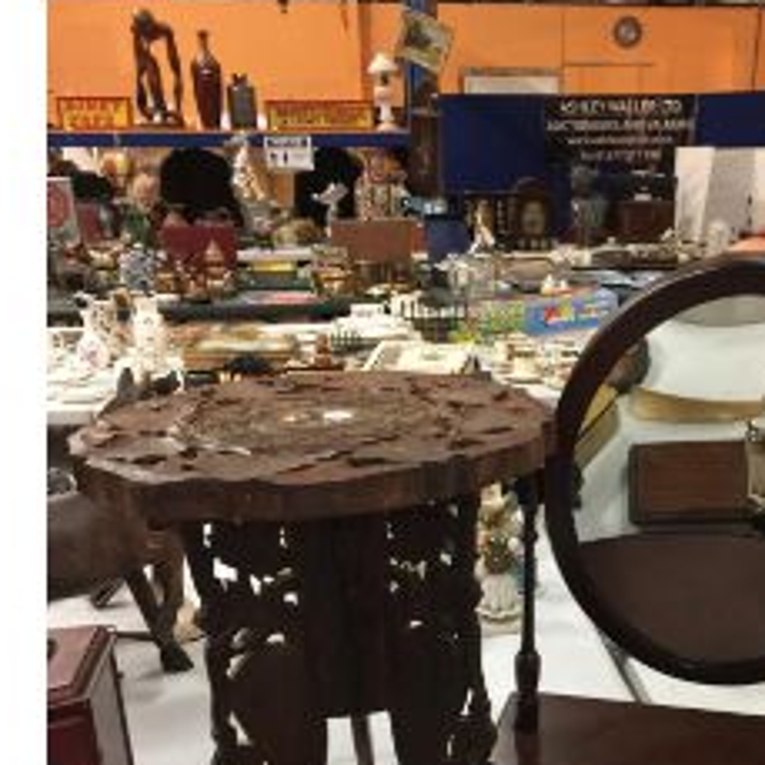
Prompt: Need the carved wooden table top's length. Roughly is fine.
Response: Around 0.3 m, longest side.

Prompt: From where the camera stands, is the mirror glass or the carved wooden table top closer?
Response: Should be the carved wooden table top.

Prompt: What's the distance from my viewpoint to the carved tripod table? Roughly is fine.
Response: That's 1.1 m.

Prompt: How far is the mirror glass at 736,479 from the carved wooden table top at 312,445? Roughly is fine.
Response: ~0.4 m

